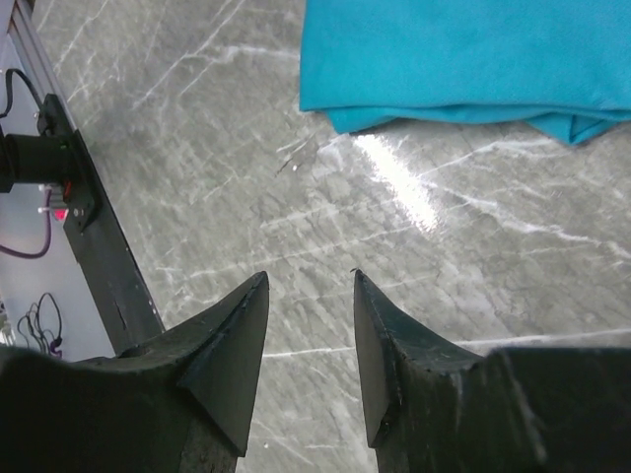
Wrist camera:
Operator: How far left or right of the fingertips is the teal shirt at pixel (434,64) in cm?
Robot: 6.3 to the right
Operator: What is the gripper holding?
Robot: Nothing
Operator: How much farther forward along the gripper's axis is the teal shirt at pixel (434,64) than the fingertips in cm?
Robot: 11.8
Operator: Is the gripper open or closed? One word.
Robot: Open
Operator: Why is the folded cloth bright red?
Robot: The cloth isn't red; it's teal.
